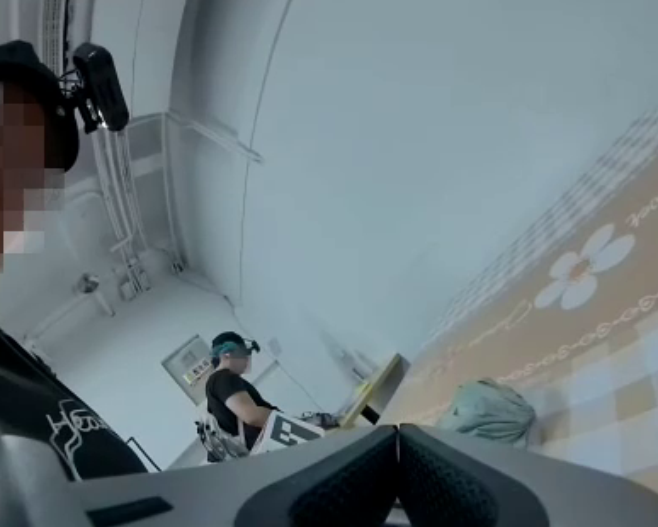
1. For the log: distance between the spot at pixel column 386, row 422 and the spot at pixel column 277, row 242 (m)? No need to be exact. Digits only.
1.3
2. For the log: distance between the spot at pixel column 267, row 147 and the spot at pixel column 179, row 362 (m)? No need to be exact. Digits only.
2.0
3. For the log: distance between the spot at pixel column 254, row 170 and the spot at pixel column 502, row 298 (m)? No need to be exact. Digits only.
1.5
